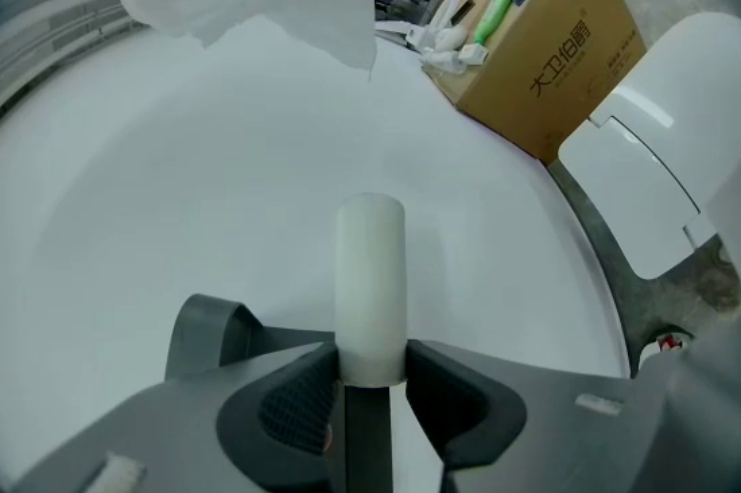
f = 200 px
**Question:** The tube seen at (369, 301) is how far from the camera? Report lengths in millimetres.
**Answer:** 95 mm

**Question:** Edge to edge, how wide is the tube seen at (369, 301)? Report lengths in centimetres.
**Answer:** 3.6 cm

